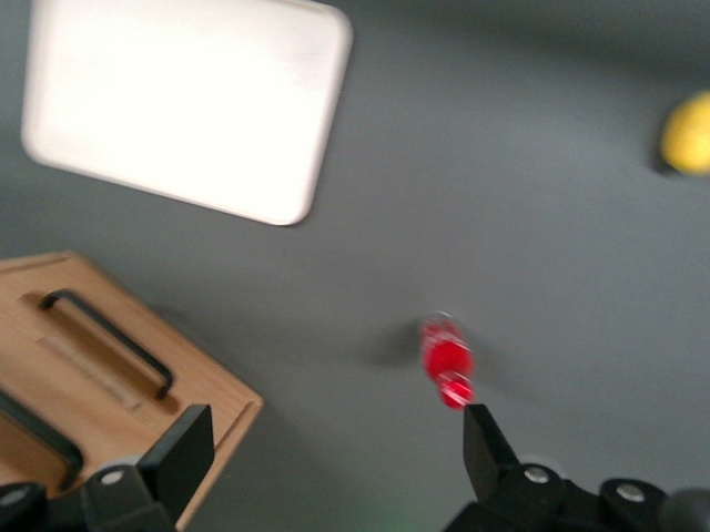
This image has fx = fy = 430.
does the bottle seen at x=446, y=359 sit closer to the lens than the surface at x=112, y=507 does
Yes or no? no
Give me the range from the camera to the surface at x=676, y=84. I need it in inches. 19.9 inches
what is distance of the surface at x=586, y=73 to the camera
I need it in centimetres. 50.9 centimetres
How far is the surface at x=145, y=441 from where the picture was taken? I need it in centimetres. 42.0 centimetres
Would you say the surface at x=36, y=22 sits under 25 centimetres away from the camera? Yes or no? no
